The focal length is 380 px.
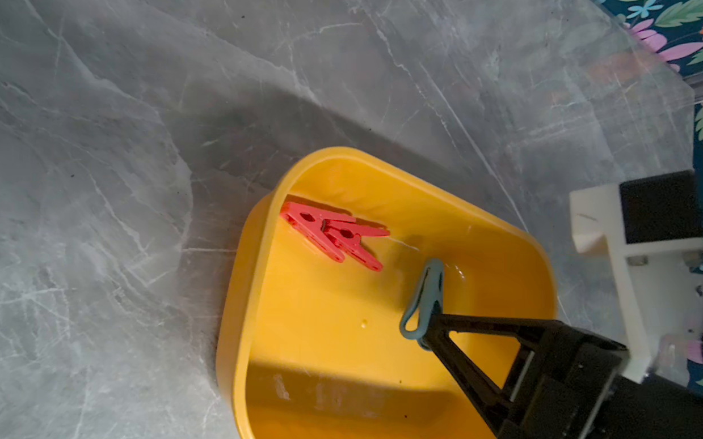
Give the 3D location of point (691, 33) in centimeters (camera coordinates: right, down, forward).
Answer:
(43.6, -22.7, 64.3)

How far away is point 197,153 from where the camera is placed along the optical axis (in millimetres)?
222

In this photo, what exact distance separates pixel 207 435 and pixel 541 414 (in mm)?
172

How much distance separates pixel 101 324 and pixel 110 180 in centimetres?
7.5

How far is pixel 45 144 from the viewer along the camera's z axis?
17.1cm

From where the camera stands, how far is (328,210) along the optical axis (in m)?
0.26

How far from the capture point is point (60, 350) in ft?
0.54

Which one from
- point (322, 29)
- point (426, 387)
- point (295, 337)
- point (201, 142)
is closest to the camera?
point (201, 142)

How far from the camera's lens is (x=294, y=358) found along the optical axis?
244 millimetres

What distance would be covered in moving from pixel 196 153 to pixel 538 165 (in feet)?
1.19

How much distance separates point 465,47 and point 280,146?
0.733 ft

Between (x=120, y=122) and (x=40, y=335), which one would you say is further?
(x=120, y=122)

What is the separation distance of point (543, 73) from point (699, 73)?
394 millimetres

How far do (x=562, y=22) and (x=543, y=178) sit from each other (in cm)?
17.6

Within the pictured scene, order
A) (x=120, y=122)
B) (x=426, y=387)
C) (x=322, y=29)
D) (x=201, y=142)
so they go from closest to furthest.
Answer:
(x=120, y=122), (x=201, y=142), (x=322, y=29), (x=426, y=387)

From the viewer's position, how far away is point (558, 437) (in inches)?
6.83

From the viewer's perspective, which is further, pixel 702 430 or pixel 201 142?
pixel 201 142

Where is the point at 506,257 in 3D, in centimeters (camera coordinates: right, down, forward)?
(11.0, 2.8, 31.5)

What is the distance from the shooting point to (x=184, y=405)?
0.20 meters

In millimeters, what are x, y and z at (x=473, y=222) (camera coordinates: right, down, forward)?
(76, 3, 278)

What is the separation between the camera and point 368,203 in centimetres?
25.7

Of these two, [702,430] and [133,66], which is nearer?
[702,430]

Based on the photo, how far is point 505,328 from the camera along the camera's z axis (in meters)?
0.21
